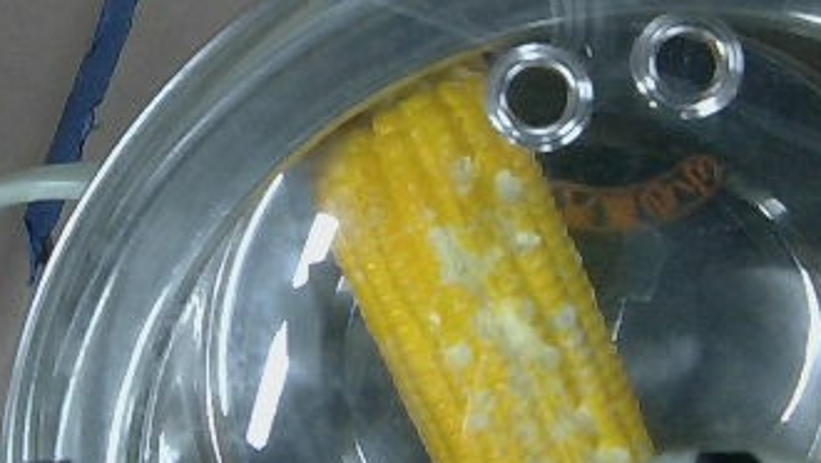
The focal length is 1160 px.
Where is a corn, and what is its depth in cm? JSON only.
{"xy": [456, 252], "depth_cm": 24.1}
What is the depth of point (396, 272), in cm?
24.5
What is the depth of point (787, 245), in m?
0.294
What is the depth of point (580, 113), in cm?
24.2
